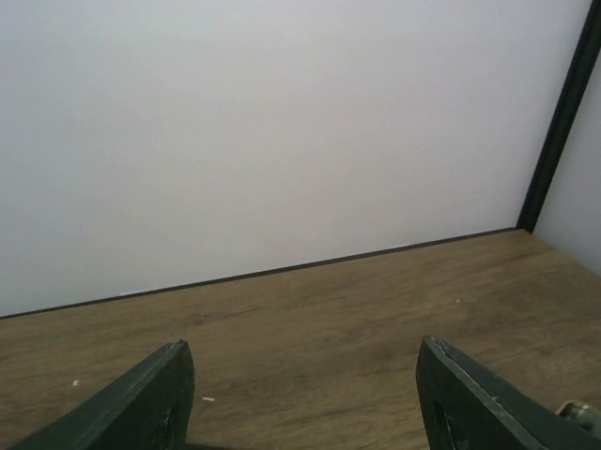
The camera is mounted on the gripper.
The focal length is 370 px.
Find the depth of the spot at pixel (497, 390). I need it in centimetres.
6.3

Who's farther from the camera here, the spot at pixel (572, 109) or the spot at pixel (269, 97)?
spot at pixel (572, 109)

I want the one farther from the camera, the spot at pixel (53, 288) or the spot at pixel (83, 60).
spot at pixel (53, 288)

